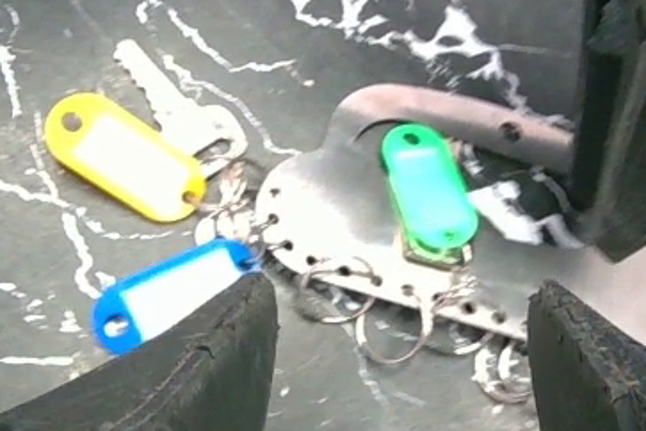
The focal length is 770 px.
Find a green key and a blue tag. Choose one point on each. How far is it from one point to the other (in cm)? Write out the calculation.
Green key: at (427, 186), depth ≈ 24.7 cm
Blue tag: at (155, 298), depth ≈ 21.8 cm
Gap across the image ≈ 8.4 cm
Depth gap = 24.7 - 21.8 = 2.9 cm
Distance = sqrt(gap across the image^2 + depth gap^2) = sqrt(8.4^2 + 2.9^2) = 8.9 cm
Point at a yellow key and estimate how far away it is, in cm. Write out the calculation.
Location: (107, 146)
Edges: (52, 111), (197, 202)
Size in the image = sqrt((197 - 52)^2 + (202 - 111)^2) = 171 px
Real size ≈ 4.9 cm
Depth = focal length * real size / size in the image = 770 * 4.9 / 171 = 22.1 cm
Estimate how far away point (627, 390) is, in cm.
8.7
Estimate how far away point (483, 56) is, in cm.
28.3
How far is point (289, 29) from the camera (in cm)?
26.5
